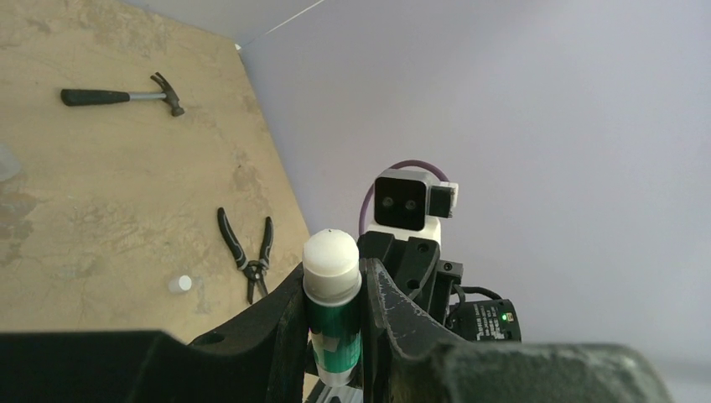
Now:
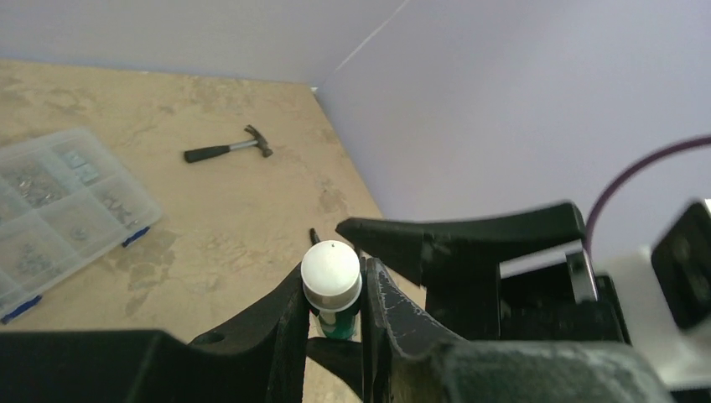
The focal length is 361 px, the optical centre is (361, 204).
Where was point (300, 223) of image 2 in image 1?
[208, 200]
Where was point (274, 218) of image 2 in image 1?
[177, 191]
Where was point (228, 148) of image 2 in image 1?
[127, 96]
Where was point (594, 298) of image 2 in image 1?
hidden
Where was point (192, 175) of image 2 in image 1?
[71, 123]
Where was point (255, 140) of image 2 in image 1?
[163, 93]
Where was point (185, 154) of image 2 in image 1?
[63, 92]
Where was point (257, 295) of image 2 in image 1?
[146, 284]
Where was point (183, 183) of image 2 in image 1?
[56, 131]
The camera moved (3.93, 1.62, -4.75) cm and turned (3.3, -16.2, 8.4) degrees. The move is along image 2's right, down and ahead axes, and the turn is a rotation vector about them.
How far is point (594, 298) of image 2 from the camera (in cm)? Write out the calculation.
Match in image 1: hidden, so can't triangulate
Depth ~ 16.7 cm
